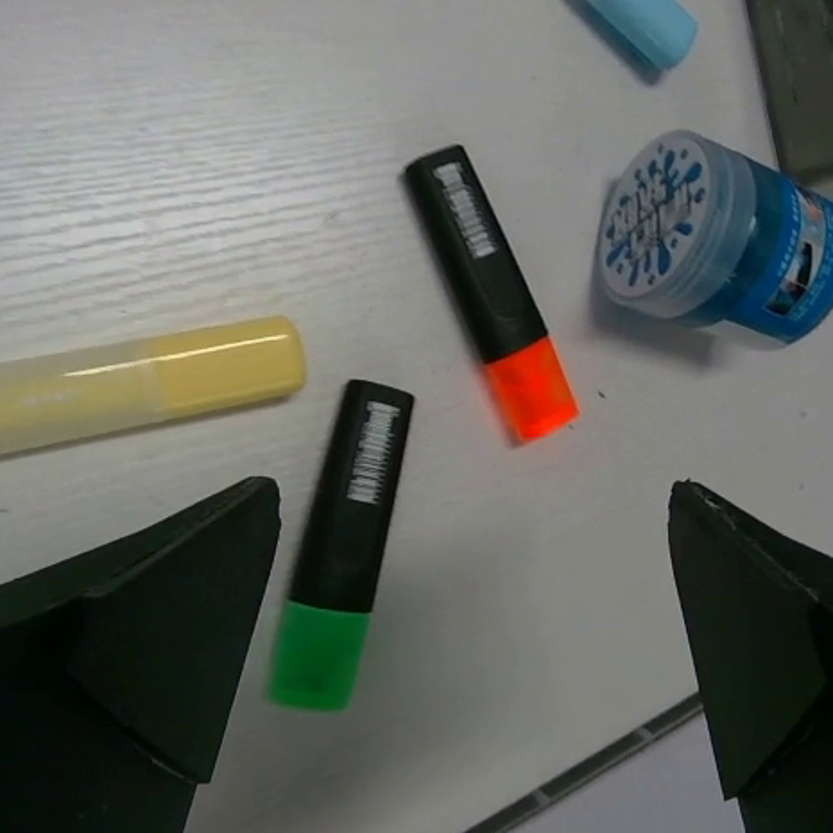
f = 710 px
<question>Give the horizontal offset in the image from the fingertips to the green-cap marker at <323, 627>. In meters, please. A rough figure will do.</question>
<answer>Best guess: 0.05 m to the left.</answer>
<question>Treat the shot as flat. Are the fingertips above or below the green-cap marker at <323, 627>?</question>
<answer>In the shot, the fingertips are above the green-cap marker at <323, 627>.</answer>
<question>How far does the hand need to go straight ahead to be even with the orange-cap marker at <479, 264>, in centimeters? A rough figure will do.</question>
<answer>11 cm in the pointing direction.</answer>
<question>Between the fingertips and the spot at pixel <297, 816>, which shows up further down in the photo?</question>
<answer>The spot at pixel <297, 816> is further down in the photo.</answer>
